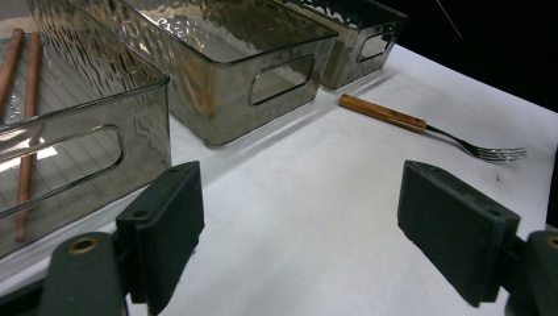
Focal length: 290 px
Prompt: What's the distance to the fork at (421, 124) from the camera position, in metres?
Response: Around 0.313 metres.

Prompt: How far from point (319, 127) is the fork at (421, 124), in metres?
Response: Around 0.118 metres.

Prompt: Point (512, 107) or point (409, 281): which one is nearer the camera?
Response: Point (409, 281) is nearer.

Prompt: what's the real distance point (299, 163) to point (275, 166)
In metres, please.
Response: Around 0.022 metres, point to point.

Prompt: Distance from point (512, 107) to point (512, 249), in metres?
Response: Just about 0.488 metres.

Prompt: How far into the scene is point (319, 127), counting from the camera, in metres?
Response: I'd estimate 0.293 metres.

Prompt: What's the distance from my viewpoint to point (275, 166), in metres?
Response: About 0.238 metres from the camera.

